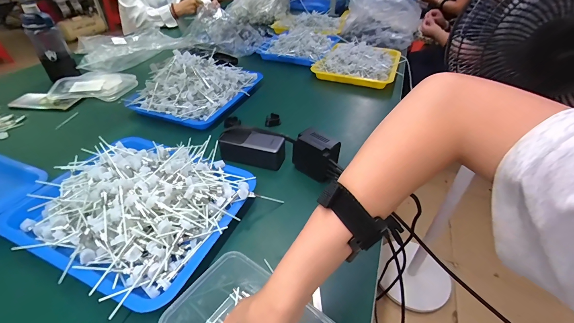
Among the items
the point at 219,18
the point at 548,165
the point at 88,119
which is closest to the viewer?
the point at 548,165

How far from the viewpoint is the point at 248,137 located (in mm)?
548

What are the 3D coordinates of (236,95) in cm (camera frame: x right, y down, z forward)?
(-14.2, -18.3, 75.2)

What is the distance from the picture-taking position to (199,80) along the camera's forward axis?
689 mm

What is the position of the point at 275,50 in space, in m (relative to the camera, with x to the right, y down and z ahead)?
(-0.042, -0.422, 1.020)

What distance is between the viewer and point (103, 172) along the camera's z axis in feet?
1.405

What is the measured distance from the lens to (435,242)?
107.6 centimetres

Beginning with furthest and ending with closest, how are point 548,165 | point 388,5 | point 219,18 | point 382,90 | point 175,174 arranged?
point 388,5, point 219,18, point 382,90, point 175,174, point 548,165

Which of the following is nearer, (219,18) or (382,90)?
(382,90)

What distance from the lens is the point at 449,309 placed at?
3.406ft

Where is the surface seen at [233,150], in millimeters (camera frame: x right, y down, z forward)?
(-108, -22, 544)

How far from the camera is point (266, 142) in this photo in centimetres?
53.6

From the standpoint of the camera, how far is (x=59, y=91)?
2.539ft

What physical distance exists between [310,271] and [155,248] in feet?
0.796

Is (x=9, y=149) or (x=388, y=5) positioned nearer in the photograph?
(x=9, y=149)

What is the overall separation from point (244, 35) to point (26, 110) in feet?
2.412

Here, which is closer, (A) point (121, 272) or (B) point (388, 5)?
(A) point (121, 272)

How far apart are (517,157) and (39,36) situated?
1112mm

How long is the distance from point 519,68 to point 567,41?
0.087 m

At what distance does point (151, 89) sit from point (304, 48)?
0.564 meters

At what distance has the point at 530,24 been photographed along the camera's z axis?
401mm

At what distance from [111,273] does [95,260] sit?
0.039 m

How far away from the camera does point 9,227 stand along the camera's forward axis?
40.4 cm
